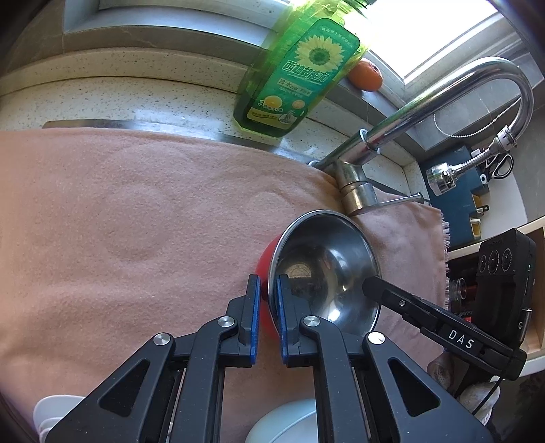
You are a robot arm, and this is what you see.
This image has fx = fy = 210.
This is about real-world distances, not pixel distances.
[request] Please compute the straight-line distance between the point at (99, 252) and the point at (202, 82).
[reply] Around 26.2 centimeters.
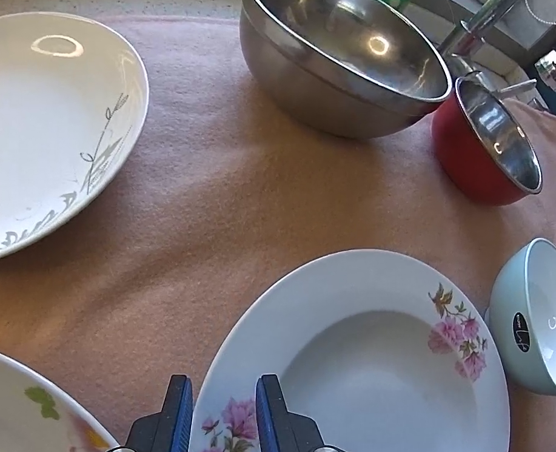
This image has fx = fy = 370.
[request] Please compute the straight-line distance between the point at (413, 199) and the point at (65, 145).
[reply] Around 22.4 centimeters.
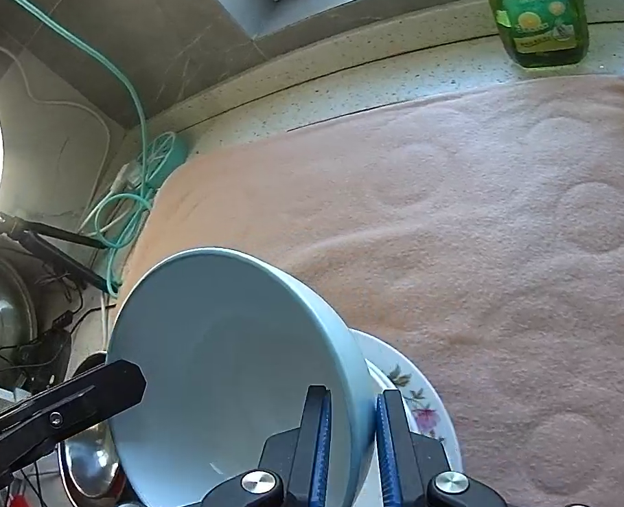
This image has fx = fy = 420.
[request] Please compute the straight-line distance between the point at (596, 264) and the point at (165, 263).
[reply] Around 23.0 centimeters.
